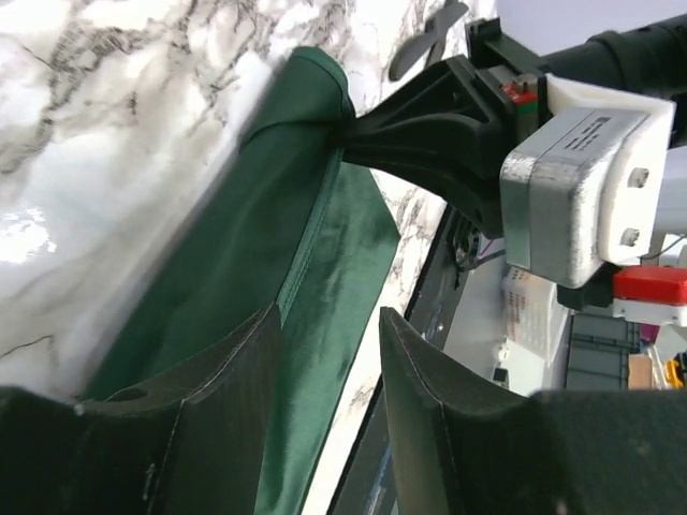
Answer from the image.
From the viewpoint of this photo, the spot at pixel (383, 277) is 315 millimetres away.
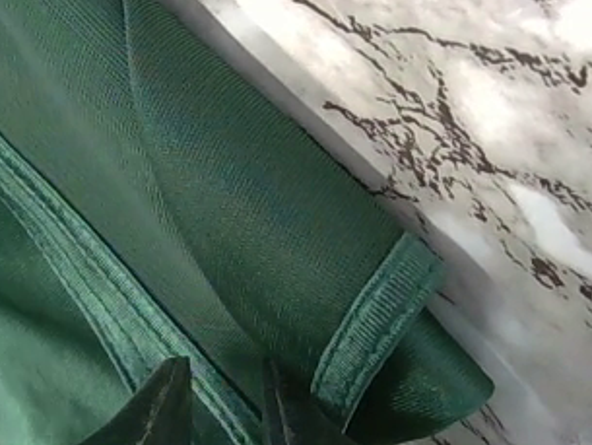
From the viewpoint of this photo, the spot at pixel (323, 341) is 124 millimetres away.
